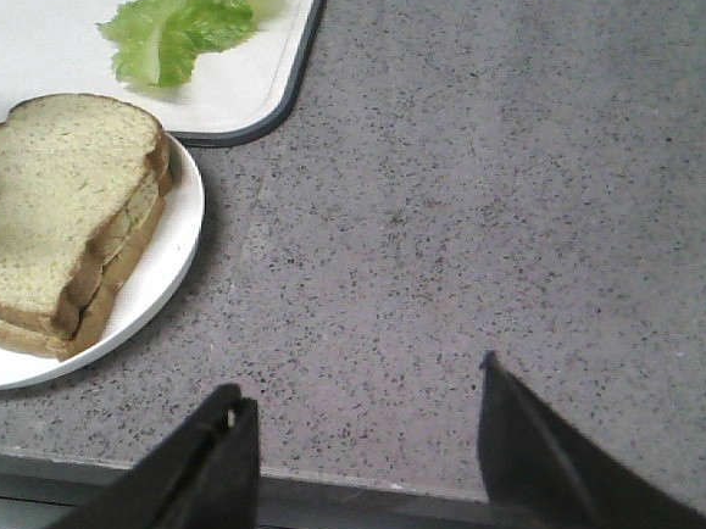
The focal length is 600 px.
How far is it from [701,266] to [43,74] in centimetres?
43.5

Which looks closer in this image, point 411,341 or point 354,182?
point 411,341

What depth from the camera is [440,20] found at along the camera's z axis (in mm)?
442

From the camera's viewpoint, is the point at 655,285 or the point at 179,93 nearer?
the point at 655,285

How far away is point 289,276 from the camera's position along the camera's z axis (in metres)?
0.320

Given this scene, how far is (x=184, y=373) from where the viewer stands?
0.957 feet

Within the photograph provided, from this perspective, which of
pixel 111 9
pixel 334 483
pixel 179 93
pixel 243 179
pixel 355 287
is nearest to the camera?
pixel 334 483

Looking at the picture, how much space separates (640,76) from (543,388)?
0.768 ft

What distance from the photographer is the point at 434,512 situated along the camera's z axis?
10.40 inches

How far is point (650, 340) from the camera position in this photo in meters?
0.282

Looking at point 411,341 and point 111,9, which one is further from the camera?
point 111,9

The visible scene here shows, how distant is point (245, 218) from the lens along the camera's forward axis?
0.345 meters

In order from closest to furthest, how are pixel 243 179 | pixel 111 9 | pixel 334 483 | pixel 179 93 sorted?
pixel 334 483, pixel 243 179, pixel 179 93, pixel 111 9

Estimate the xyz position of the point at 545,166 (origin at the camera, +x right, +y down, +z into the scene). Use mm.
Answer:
(112, -57, 351)

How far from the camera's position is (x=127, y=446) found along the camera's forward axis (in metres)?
0.273

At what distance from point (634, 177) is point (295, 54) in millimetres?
235

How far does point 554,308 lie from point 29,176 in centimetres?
28.0

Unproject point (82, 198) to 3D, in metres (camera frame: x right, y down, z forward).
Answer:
(-0.138, -0.034, 0.309)

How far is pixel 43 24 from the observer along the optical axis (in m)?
0.466

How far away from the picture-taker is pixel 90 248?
0.961 feet

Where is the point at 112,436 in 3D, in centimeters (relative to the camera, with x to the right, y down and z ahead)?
(-10.9, 7.9, 27.7)

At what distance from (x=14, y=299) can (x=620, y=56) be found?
387 mm

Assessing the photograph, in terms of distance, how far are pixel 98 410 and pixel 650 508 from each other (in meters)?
0.267
